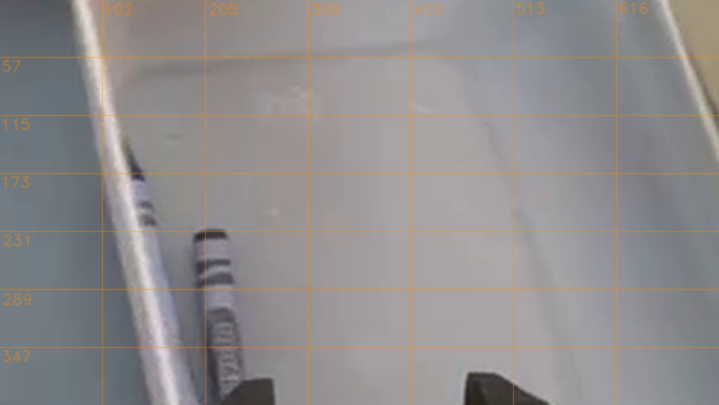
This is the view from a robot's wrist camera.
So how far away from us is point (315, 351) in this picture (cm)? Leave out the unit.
19.9
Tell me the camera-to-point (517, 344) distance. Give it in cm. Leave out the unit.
21.8
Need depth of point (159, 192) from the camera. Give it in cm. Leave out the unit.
20.0
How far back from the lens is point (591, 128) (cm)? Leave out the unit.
20.9
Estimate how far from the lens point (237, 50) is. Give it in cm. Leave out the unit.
21.4
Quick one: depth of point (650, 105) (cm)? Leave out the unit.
19.1
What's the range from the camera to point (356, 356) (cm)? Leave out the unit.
20.2
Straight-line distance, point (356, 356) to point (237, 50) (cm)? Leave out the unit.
8.5
